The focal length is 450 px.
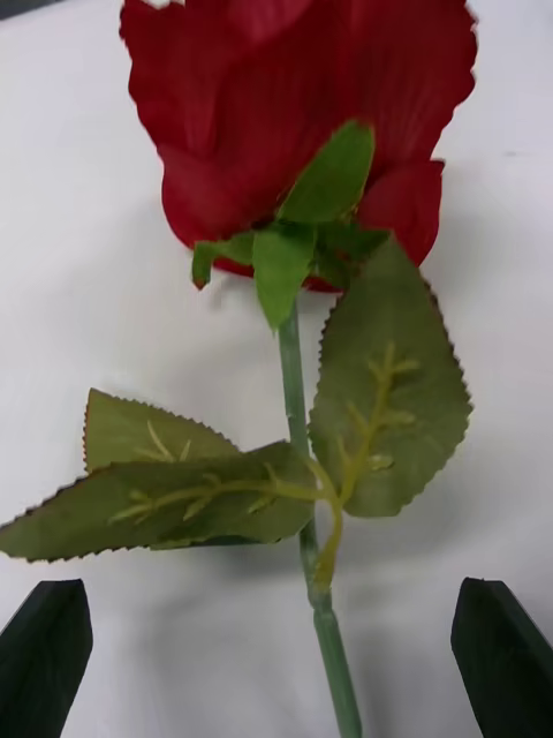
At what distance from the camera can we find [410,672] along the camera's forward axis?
0.12 meters

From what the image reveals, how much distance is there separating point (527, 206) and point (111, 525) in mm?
163

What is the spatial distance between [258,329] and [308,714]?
4.37 inches

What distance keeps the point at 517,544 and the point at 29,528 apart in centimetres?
12.3

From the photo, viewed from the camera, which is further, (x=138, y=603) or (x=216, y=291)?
(x=216, y=291)

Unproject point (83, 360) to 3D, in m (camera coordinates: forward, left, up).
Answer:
(0.153, 0.065, 0.003)

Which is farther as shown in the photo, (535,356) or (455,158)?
(455,158)

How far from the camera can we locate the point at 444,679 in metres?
0.12

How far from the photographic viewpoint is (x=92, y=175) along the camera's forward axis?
0.18 m

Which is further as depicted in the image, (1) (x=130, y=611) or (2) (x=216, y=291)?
(2) (x=216, y=291)

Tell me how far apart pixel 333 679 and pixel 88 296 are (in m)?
0.14

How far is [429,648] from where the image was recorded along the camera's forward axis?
0.12 m

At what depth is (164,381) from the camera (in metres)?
0.15

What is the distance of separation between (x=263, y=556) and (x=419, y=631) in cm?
4.7

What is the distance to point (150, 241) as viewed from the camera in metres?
0.17

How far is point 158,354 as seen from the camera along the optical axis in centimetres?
15.2

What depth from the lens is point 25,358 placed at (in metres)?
0.15

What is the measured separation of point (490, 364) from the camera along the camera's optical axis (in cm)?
14.1

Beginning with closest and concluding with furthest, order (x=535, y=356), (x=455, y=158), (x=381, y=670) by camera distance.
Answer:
(x=381, y=670), (x=535, y=356), (x=455, y=158)

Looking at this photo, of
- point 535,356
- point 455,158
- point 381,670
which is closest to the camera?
point 381,670

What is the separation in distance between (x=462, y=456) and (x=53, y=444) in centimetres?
12.8

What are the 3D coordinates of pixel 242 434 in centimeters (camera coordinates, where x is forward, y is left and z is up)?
(14.2, 1.0, -2.0)

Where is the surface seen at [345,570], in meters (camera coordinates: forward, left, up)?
(0.128, -0.020, -0.057)
